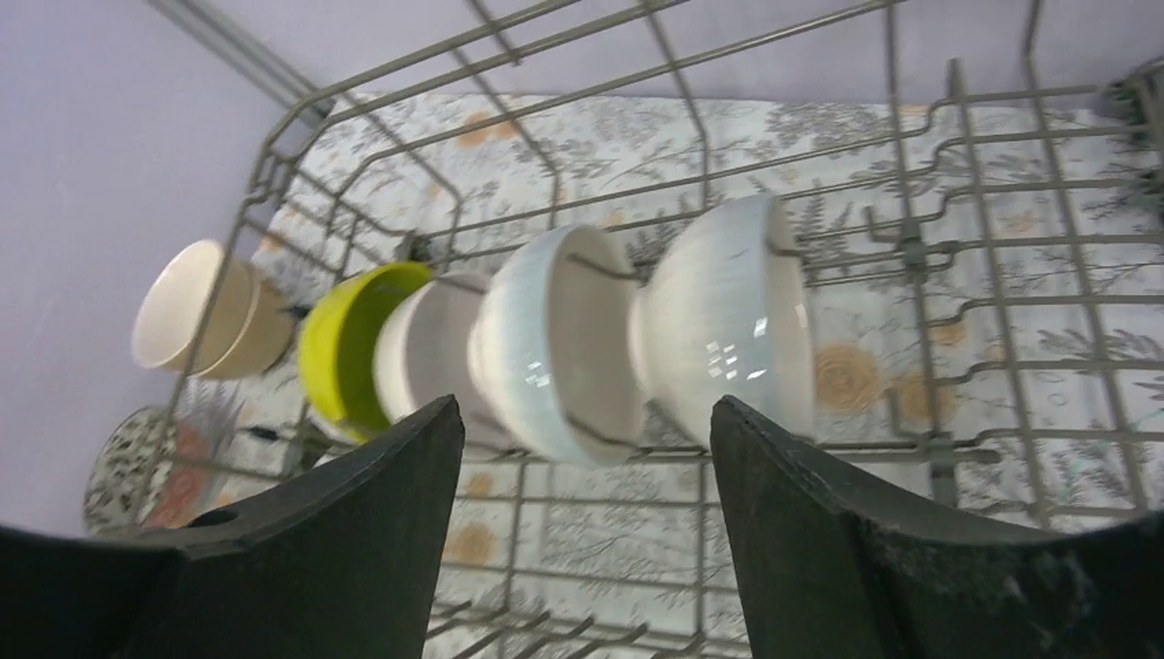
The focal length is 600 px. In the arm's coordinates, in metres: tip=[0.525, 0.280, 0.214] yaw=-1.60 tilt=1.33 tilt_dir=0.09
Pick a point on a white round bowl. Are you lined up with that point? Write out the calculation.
White round bowl: pixel (422, 343)
Where the gripper would land if lowered straight down: (759, 514)
Error right in the image ≈ -0.135 m
Error up in the image ≈ 0.079 m
Image right, in the arm's axes = (cos(yaw), sin(yaw)) = (cos(-1.60), sin(-1.60)) = (-0.029, -1.000)
Image up, in the arm's axes = (-sin(yaw), cos(yaw)) = (1.000, -0.029)
Move = error right · image right + error up · image up = -0.135 · (-0.029, -1.000) + 0.079 · (1.000, -0.029) = (0.083, 0.133) m
Goal = tip + move = (0.525, 0.280) + (0.083, 0.133) = (0.608, 0.413) m
Distance to move = √(0.083² + 0.133²) = 0.157 m
Lined up (within 0.02 m)? 0.157 ≥ 0.02, so no
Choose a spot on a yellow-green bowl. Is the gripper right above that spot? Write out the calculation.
Yellow-green bowl: pixel (349, 315)
Where the gripper would land if lowered straight down: (759, 514)
Error right in the image ≈ -0.174 m
Error up in the image ≈ 0.098 m
Image right, in the arm's axes = (cos(yaw), sin(yaw)) = (cos(-1.60), sin(-1.60)) = (-0.029, -1.000)
Image up, in the arm's axes = (-sin(yaw), cos(yaw)) = (1.000, -0.029)
Move = error right · image right + error up · image up = -0.174 · (-0.029, -1.000) + 0.098 · (1.000, -0.029) = (0.103, 0.171) m
Goal = tip + move = (0.525, 0.280) + (0.103, 0.171) = (0.628, 0.451) m
Distance to move = √(0.103² + 0.171²) = 0.200 m
Lined up (within 0.02 m)? 0.200 ≥ 0.02, so no
